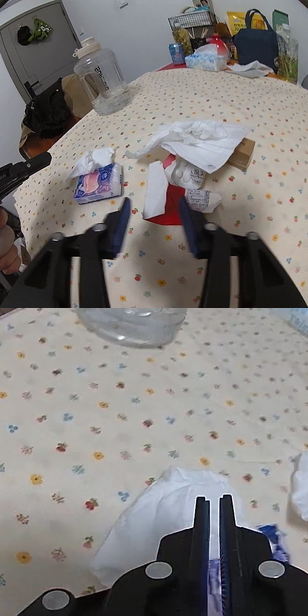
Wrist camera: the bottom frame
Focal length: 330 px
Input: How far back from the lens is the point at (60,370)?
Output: Depth: 26.3 cm.
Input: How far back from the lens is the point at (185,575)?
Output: Depth: 8.4 cm.
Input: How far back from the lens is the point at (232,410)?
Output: Depth: 30.2 cm.
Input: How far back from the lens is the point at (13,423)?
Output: Depth: 21.4 cm.
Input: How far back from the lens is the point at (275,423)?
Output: Depth: 31.2 cm.
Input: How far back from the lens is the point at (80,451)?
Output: Depth: 22.0 cm.
